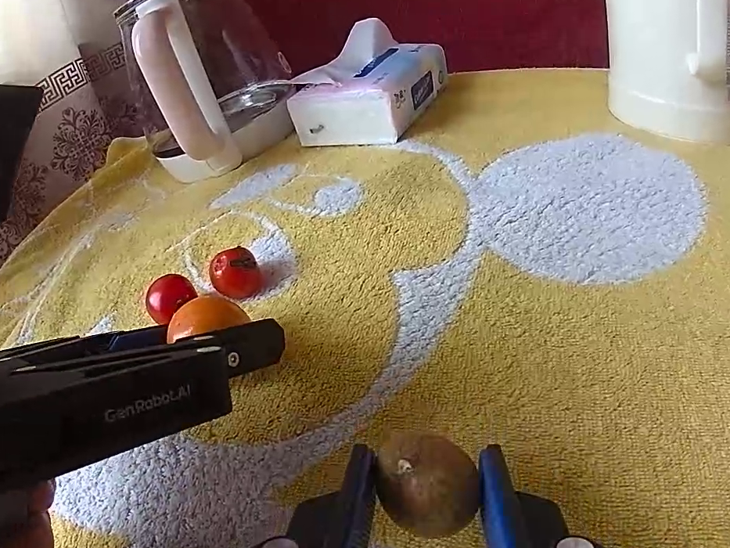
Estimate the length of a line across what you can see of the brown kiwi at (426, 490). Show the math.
True size ≈ 2.7 cm
Edges: (426, 431), (426, 538)
Apparent size = 538 - 431 = 107 px
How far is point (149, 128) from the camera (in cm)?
37.4
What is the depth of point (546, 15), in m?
0.659
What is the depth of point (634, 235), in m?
0.216
